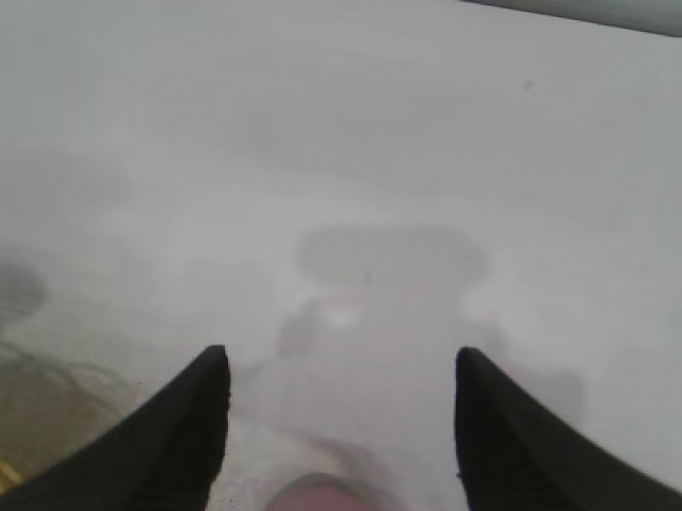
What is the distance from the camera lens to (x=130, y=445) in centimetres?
8.1

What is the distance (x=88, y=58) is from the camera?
266mm

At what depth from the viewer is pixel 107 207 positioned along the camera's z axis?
0.252 meters

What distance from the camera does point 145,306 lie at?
0.784 ft

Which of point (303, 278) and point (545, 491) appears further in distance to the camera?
point (303, 278)

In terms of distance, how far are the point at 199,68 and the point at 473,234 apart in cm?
15.0

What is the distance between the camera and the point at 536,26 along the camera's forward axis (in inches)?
10.13

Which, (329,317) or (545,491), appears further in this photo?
(329,317)

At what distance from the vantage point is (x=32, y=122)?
10.33 inches

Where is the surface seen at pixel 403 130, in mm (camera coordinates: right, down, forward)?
(27, -52, 250)

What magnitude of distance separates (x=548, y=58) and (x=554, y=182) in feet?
0.197

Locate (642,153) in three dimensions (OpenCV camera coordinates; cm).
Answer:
(13.0, -3.9, 24.1)

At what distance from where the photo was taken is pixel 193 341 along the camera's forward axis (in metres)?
0.233

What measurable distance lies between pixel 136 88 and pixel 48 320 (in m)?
0.114

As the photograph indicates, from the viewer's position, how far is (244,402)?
23.0 centimetres

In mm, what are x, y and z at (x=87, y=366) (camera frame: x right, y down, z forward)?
(-112, 54, 241)

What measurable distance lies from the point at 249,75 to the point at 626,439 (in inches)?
8.88

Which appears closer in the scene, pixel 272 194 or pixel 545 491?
pixel 545 491

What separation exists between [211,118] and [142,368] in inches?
4.60

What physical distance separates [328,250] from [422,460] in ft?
0.306

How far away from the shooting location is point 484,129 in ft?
0.813
